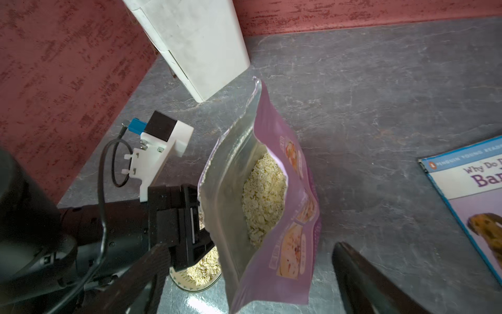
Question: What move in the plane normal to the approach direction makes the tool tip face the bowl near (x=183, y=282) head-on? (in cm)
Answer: Left: 9.6 cm, down: 18.7 cm

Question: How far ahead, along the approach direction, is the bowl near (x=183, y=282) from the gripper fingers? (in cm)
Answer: 9.0 cm

